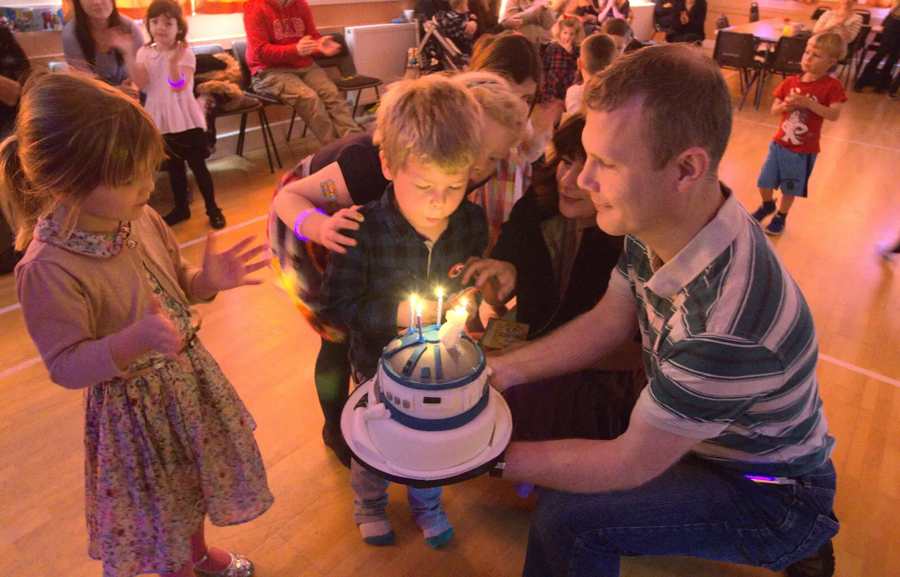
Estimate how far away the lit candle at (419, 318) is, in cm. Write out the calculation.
Endpoints: (419, 300), (419, 340)
Actual size ≈ 8.6 cm
Size in the image = 340 - 300 = 40 px
Focal length ≈ 580 px
Depth = focal length * actual size / size in the image = 580 * 8.6 / 40 = 124.7 cm
